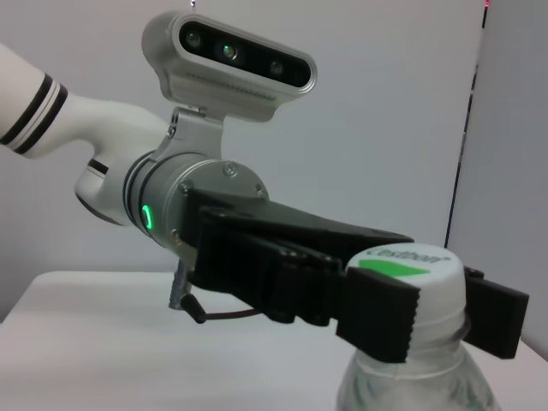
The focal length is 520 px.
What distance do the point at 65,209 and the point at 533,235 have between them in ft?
1.963

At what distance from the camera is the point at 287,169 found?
0.738 meters

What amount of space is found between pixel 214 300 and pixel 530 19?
0.520 meters

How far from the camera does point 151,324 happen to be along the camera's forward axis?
0.585 meters

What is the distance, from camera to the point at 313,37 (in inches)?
27.18

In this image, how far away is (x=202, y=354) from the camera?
21.01 inches

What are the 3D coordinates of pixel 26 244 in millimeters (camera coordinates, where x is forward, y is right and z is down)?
(706, -342, 50)

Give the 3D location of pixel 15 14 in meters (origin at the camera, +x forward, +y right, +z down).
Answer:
(0.627, -0.316, -0.231)

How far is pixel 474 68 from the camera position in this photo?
73.8 cm

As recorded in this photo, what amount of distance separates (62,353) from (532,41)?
24.87 inches

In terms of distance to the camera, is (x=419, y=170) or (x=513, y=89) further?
(x=419, y=170)

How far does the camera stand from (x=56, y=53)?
2.123 feet

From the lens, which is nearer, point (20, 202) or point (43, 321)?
point (43, 321)

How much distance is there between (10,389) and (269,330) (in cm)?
26.3

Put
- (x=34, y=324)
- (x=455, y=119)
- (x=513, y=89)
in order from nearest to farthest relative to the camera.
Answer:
(x=34, y=324) → (x=513, y=89) → (x=455, y=119)

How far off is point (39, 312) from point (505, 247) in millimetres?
574

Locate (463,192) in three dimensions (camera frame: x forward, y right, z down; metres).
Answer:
(0.771, 0.272, -0.022)

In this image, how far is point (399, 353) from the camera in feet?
0.492

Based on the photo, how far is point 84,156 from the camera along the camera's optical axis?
688 mm

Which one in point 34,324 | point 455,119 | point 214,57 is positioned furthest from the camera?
point 455,119

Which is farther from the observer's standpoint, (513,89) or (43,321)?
(513,89)

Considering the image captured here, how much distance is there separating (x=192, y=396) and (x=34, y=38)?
18.44 inches

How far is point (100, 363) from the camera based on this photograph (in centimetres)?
50.2
